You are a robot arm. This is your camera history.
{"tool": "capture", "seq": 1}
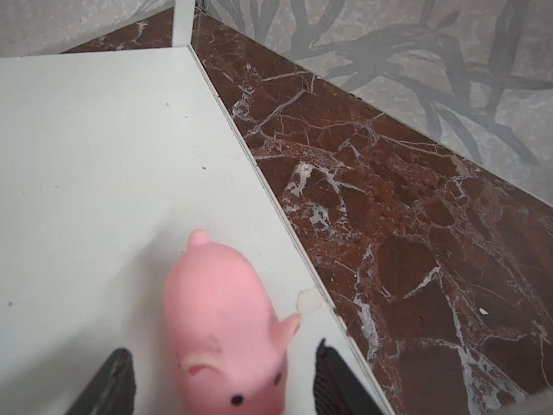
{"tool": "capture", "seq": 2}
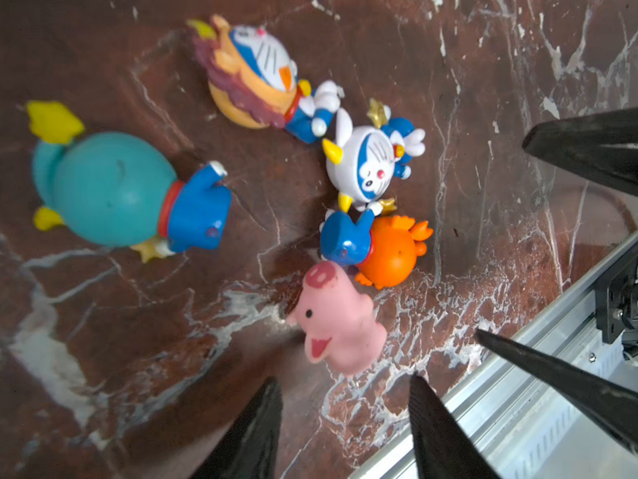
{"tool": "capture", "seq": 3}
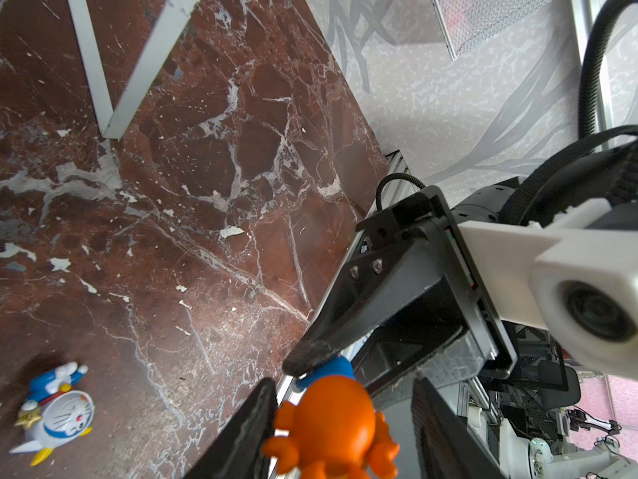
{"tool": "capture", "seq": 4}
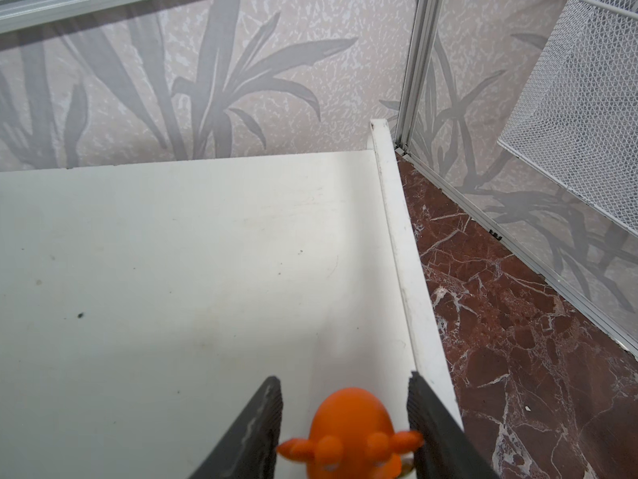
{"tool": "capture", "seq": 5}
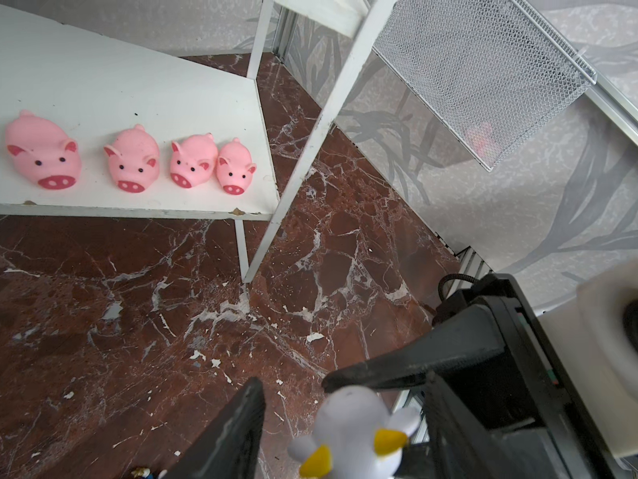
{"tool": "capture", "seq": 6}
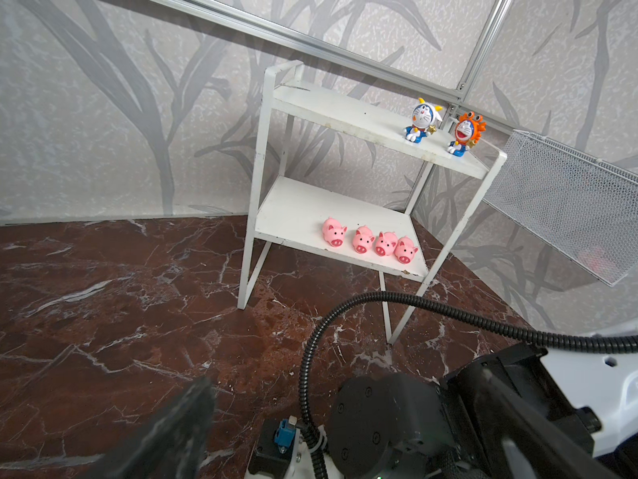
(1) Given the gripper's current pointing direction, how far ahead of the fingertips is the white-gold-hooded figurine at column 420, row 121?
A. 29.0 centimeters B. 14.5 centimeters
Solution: A. 29.0 centimeters
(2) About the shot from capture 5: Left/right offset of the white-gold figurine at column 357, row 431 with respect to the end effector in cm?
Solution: right: 0.5 centimeters
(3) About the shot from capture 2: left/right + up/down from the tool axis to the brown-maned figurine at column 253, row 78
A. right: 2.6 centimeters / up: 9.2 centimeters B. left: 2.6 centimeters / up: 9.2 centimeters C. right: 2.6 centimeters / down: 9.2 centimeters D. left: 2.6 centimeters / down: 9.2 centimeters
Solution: B. left: 2.6 centimeters / up: 9.2 centimeters
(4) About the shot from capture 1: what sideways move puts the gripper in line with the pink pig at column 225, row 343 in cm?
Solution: right: 0.1 centimeters
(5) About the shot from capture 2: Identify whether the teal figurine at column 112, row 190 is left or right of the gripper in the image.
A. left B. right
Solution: A. left
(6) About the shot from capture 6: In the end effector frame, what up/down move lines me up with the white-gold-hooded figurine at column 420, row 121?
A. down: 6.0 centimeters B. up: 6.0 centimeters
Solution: B. up: 6.0 centimeters
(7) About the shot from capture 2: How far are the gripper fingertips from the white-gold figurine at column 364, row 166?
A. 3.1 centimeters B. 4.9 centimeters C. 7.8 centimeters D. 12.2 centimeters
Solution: C. 7.8 centimeters
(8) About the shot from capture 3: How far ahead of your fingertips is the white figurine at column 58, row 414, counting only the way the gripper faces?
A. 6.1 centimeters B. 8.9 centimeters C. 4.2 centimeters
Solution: C. 4.2 centimeters
